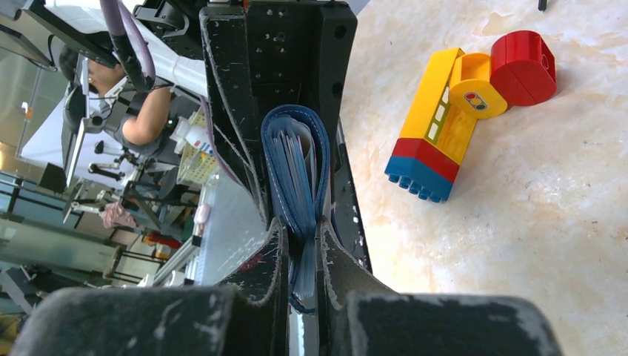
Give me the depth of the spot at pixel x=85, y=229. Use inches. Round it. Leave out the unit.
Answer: 158
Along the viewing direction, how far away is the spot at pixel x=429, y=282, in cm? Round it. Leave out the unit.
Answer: 30
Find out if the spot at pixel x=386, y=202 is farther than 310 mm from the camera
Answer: Yes
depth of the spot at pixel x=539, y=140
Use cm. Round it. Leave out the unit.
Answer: 27
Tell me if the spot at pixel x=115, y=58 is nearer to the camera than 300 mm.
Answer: No
